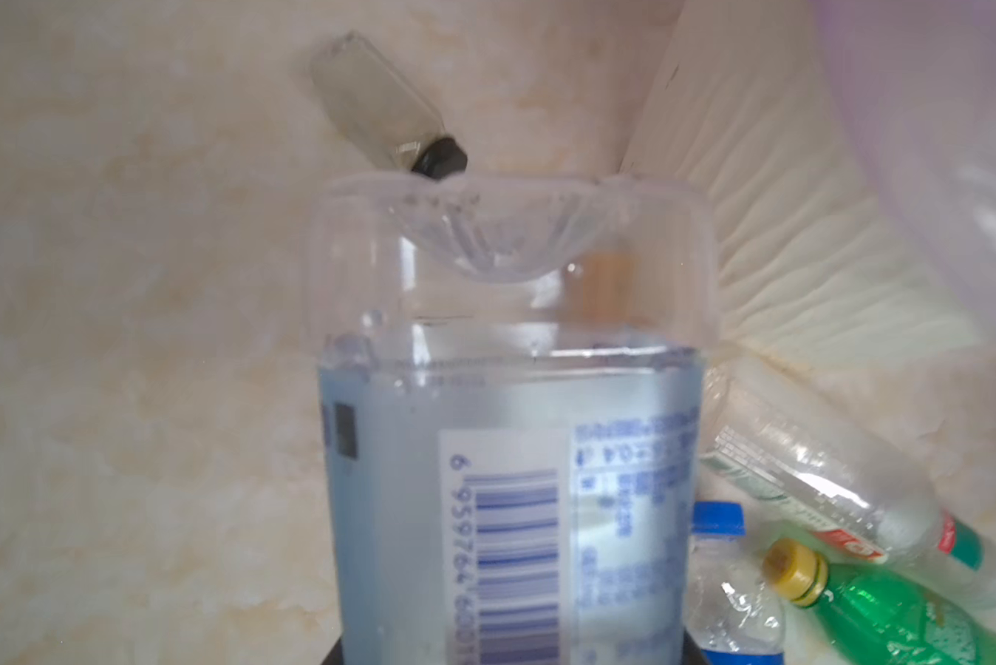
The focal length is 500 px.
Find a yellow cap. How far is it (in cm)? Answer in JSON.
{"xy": [793, 567], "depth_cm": 27.1}
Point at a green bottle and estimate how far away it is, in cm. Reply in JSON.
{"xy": [911, 641], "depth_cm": 25.4}
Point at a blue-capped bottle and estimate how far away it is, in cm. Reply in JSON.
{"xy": [734, 620], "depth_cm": 25.4}
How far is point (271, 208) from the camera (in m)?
0.33
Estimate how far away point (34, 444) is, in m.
0.28
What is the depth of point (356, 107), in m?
0.31
